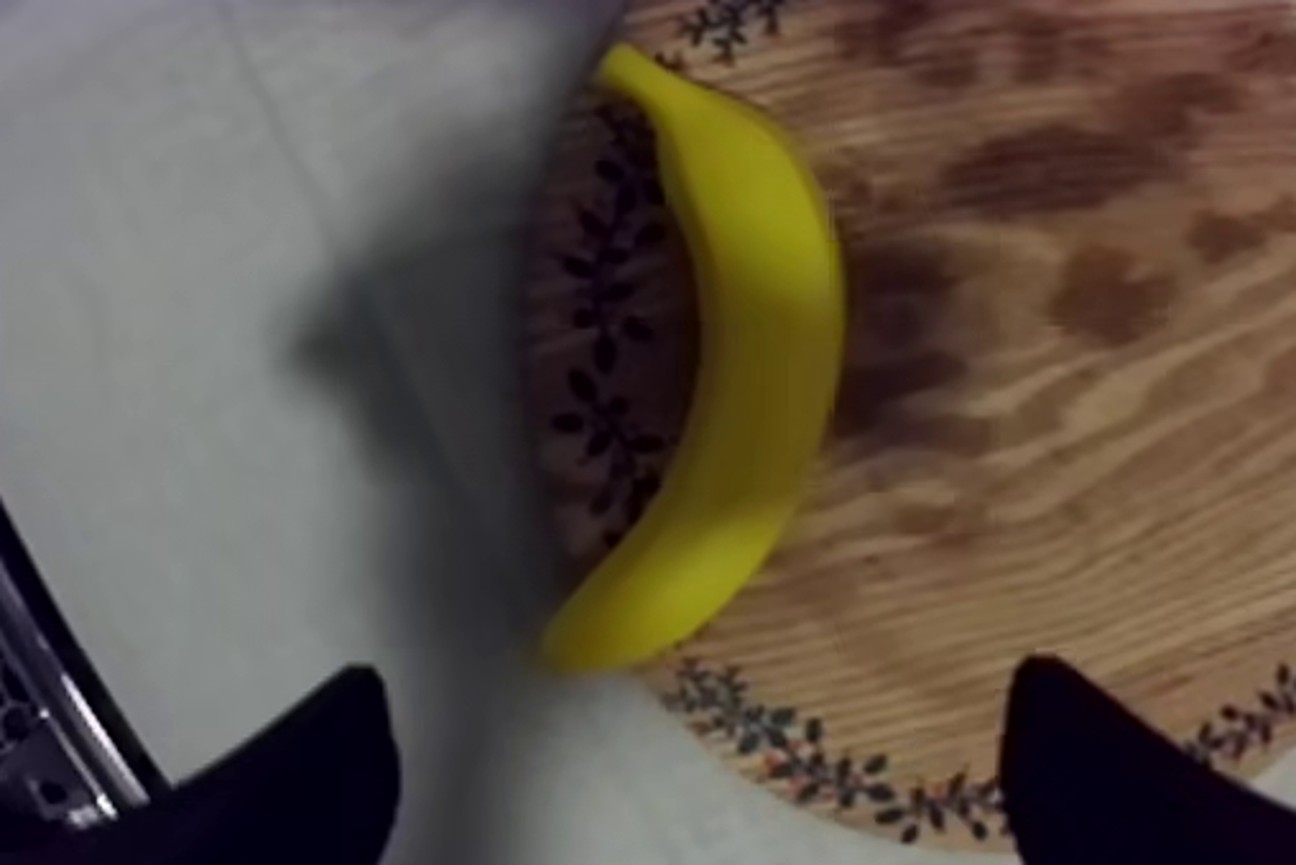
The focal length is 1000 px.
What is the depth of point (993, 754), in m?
0.278
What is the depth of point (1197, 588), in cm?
27.7
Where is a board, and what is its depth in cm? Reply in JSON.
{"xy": [1126, 480], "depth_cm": 26.5}
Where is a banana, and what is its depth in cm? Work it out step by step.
Location: (751, 327)
Edges: (679, 642), (730, 99)
Size in pixels = √((730 − 679)² + (642 − 99)²) = 545 px
Real size ≈ 12.4 cm
Depth = focal length × real size ÷ size in pixels = 1000 × 12.4 ÷ 545 = 22.8 cm
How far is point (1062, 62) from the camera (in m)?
0.233
